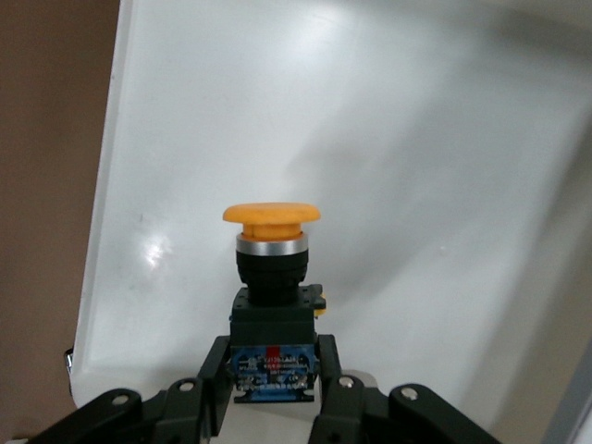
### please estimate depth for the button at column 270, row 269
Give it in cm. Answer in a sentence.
The camera sees the button at column 270, row 269 at a depth of 13.4 cm.

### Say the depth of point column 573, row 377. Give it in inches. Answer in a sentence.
The camera is separated from point column 573, row 377 by 8.0 in.

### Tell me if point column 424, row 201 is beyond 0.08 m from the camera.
yes

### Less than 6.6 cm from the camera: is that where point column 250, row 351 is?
no

